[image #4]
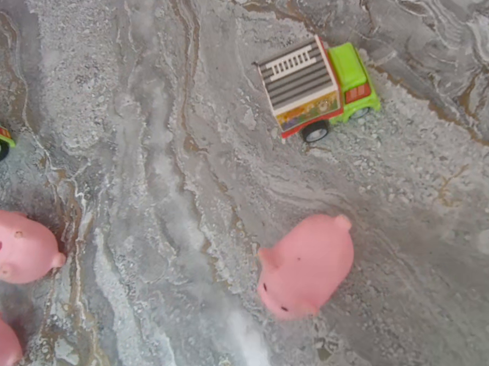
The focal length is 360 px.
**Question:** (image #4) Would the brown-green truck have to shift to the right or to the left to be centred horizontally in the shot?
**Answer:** left

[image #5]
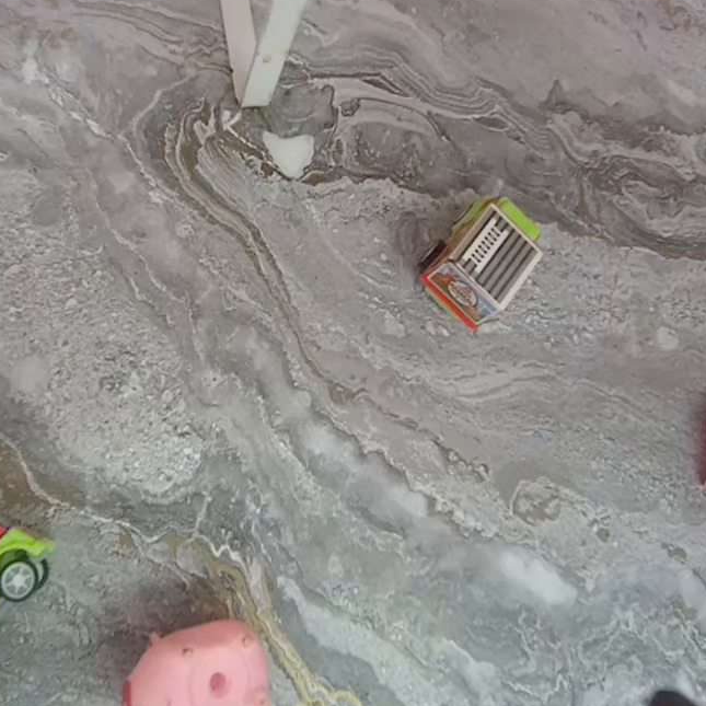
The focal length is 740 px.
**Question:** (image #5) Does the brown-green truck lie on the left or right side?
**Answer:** right

